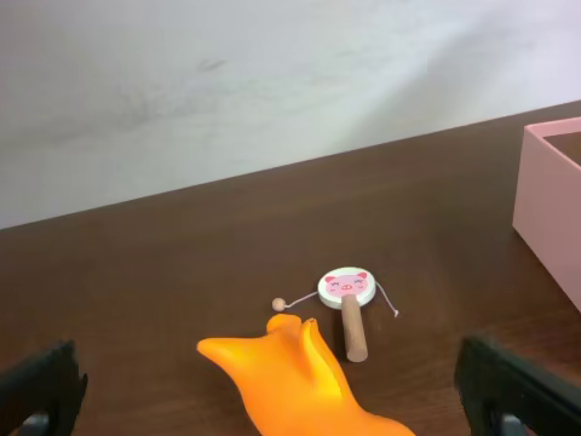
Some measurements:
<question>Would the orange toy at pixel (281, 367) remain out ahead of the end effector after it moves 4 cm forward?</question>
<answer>Yes.</answer>
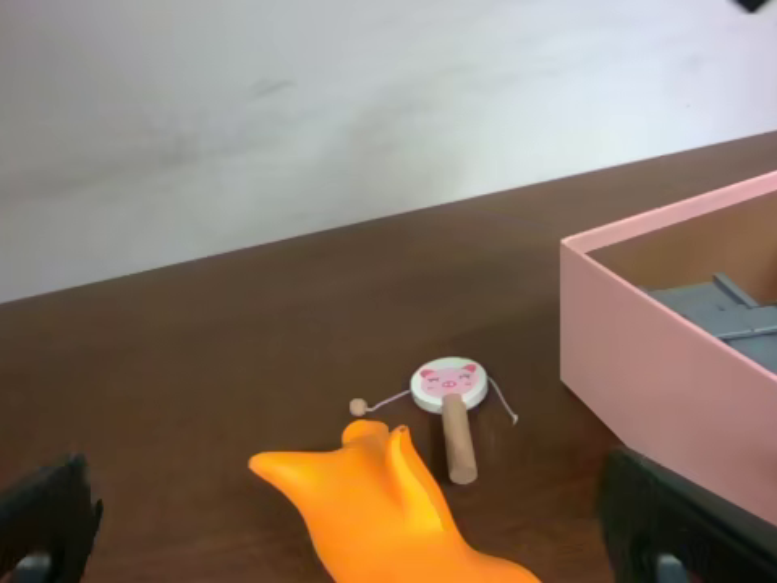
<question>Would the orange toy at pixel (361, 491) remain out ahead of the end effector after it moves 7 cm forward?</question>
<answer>Yes.</answer>
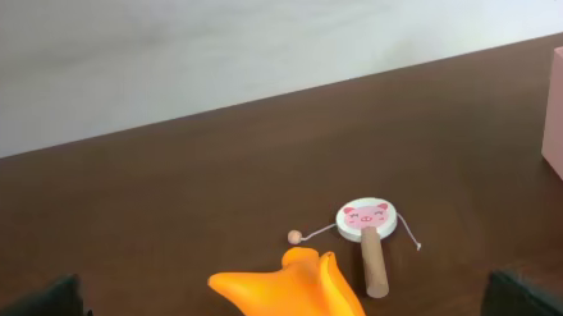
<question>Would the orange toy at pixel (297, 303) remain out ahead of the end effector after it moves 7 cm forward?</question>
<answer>Yes.</answer>
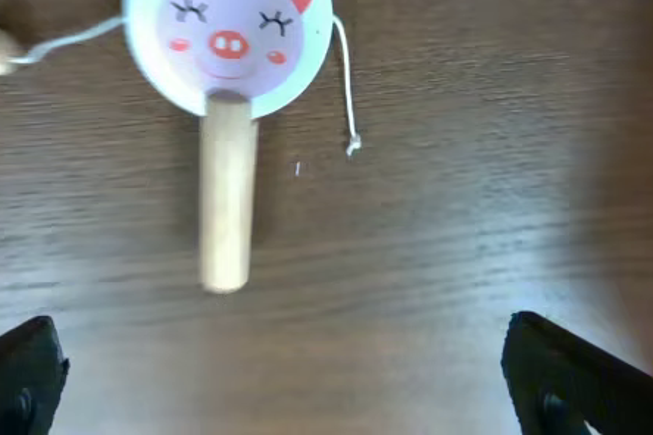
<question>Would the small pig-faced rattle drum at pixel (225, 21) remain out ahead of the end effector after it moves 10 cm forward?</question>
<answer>No.</answer>
